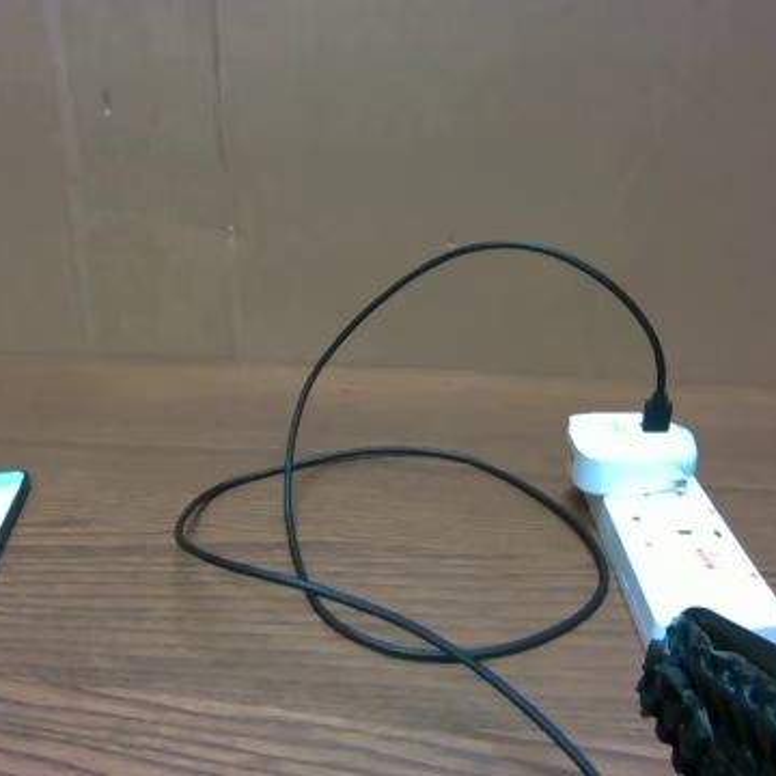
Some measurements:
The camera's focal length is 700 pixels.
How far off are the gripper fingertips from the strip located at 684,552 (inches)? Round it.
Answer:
13
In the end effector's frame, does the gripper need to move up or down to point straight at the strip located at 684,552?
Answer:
down
